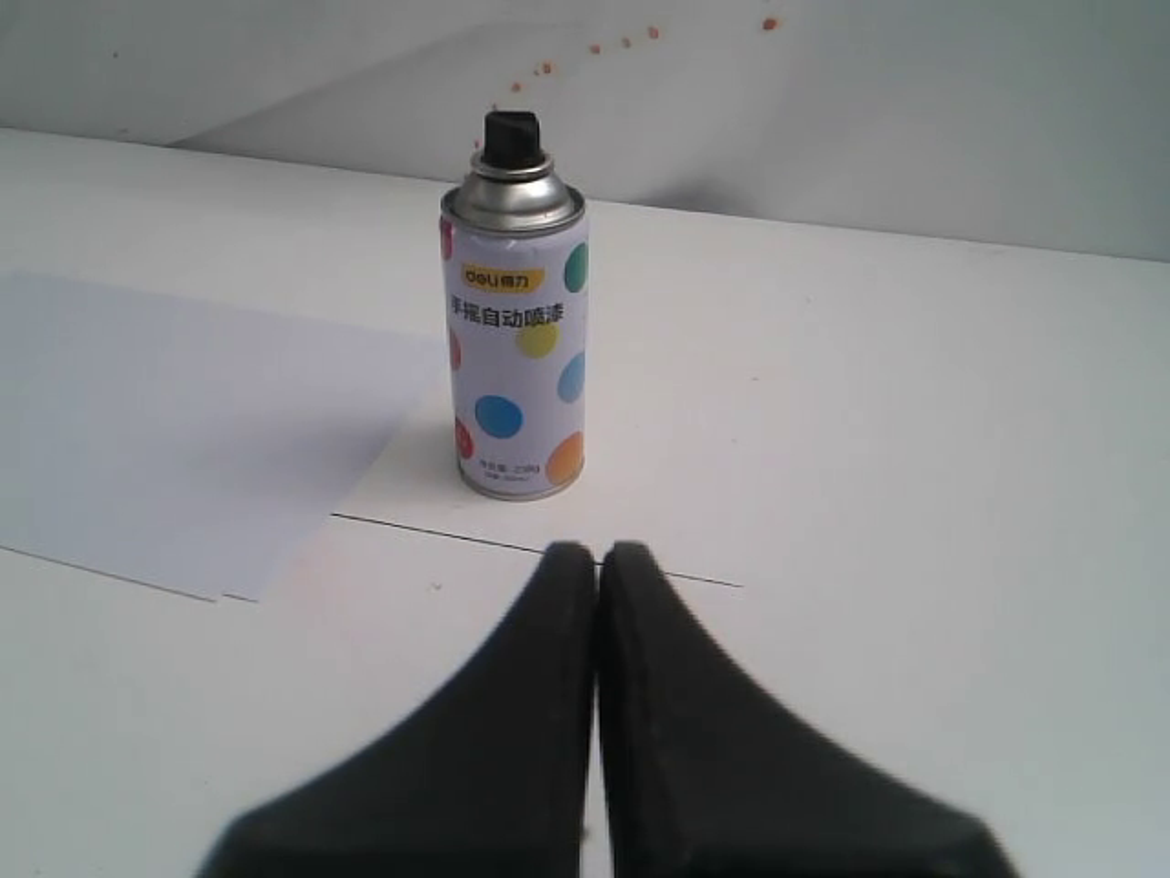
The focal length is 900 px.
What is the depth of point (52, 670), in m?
0.326
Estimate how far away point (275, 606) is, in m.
0.355
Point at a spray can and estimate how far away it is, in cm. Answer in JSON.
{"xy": [516, 333], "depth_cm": 36.3}
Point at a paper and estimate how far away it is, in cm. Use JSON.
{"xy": [174, 427], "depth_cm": 45.0}
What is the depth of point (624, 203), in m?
0.713
